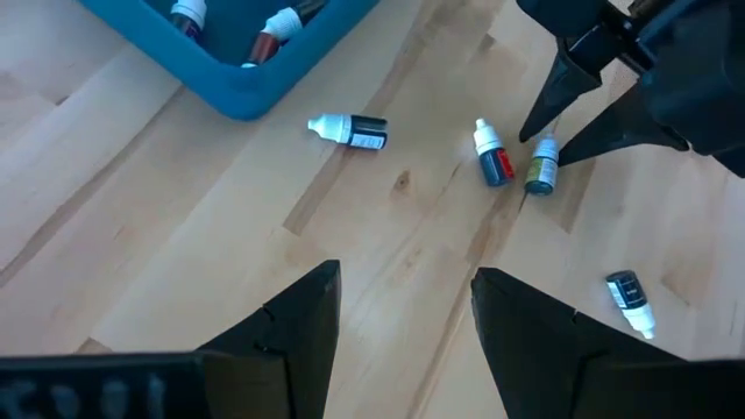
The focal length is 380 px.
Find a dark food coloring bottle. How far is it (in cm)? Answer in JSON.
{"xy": [624, 284], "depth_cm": 26.3}
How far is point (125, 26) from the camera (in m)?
0.194
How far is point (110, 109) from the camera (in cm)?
20.5
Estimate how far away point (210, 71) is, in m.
0.177
